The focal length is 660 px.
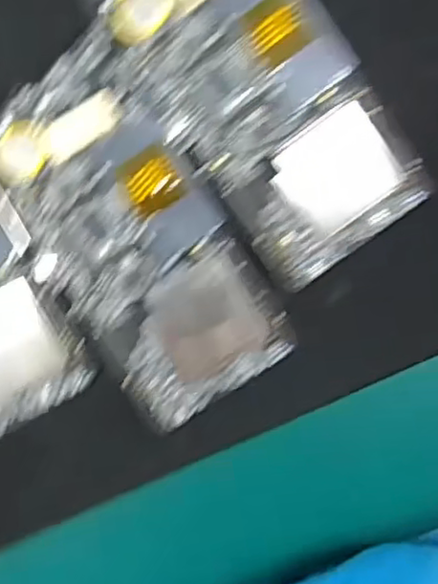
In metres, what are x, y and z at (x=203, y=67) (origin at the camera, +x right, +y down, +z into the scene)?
(-0.007, -0.092, 0.269)

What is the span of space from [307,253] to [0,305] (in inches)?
5.15

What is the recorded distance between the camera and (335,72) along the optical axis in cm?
27.4

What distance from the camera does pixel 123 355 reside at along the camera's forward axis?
10.91 inches

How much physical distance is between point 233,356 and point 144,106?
0.364 ft

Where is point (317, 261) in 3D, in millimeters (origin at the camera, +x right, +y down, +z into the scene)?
(40, -13, 284)

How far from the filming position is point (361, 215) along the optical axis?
0.945 ft

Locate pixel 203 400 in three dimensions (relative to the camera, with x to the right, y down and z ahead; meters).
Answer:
(-0.008, 0.045, 0.282)

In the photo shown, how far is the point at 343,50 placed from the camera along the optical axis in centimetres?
27.1

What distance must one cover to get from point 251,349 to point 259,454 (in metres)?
0.050

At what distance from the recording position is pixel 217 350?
281 mm

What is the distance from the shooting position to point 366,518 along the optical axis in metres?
0.302

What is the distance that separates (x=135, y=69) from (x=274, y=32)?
58 millimetres

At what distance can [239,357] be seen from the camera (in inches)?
11.11

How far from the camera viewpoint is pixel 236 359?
283 millimetres

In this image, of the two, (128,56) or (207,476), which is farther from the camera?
(207,476)

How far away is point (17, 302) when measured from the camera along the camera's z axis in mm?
270

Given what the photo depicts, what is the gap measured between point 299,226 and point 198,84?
7.2 cm

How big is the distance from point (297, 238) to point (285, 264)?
0.47 inches
